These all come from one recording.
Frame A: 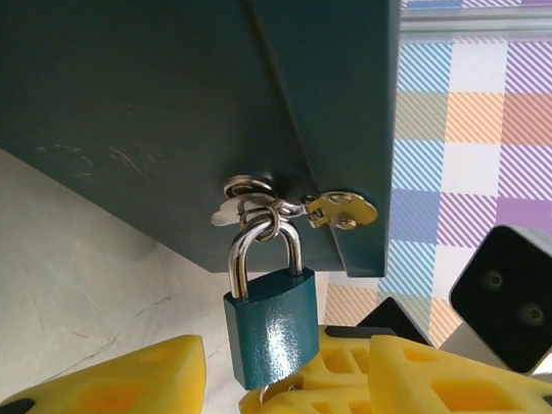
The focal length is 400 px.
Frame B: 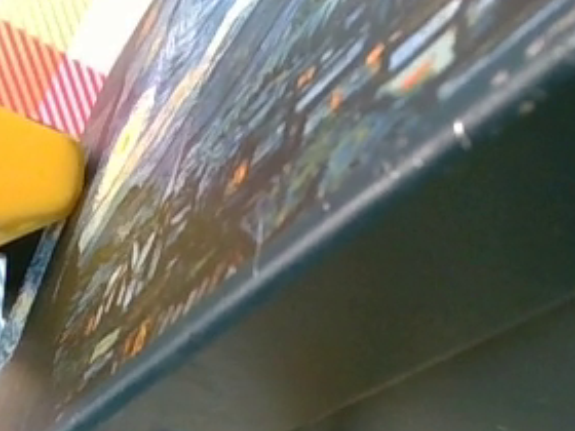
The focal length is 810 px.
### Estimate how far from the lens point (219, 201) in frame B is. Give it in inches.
About 3.0 inches.

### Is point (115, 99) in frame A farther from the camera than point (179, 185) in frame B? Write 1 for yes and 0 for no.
0

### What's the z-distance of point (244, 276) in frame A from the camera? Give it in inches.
About 3.8 inches.

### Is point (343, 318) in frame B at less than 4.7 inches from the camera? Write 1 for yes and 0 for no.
1

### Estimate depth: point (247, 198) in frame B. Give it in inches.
About 2.7 inches.

